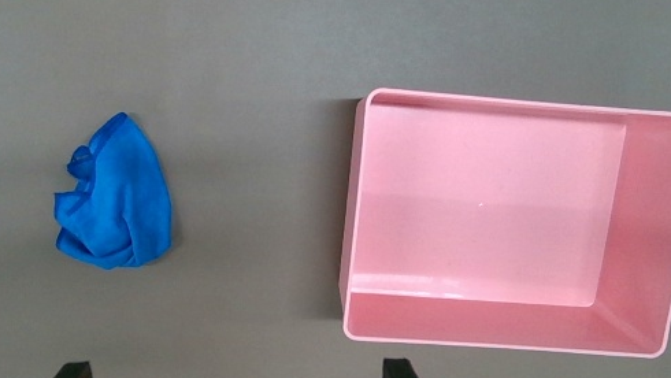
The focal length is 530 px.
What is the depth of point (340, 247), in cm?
60.3
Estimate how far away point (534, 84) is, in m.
0.57
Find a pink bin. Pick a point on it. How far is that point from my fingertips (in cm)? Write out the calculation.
Where the fingertips would meet: pixel (238, 373), depth ≈ 16.4 cm
Pink bin: pixel (523, 225), depth ≈ 59.8 cm
Forward = object depth - fingertip depth = 59.8 - 16.4 = 43.4 cm
Right of the fingertips ≈ 29.5 cm
Down from the fingertips ≈ -0.9 cm
Total distance = sqrt(forward^2 + right^2 + down^2) = sqrt(43.4^2 + 29.5^2 + (-0.9)^2) = 52.5 cm
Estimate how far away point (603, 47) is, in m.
0.57
